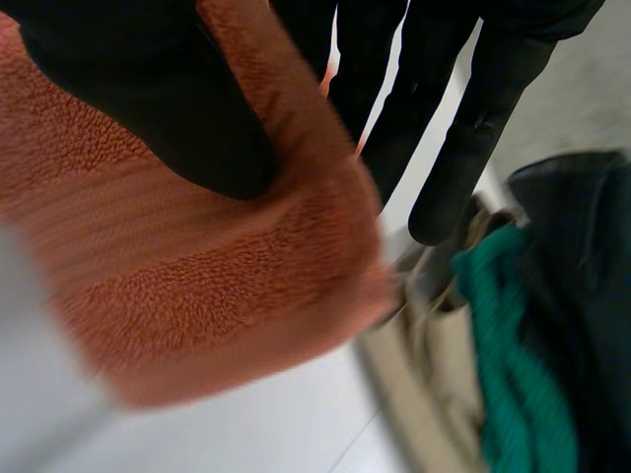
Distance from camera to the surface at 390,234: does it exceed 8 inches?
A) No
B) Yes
B
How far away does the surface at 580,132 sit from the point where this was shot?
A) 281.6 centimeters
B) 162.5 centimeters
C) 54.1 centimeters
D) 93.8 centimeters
C
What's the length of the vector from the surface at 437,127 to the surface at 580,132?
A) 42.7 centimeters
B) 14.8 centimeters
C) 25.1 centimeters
C
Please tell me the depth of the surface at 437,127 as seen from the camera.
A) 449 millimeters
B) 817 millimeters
A
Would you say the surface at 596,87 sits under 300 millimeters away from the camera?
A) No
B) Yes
A
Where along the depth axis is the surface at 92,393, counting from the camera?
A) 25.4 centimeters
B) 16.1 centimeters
B
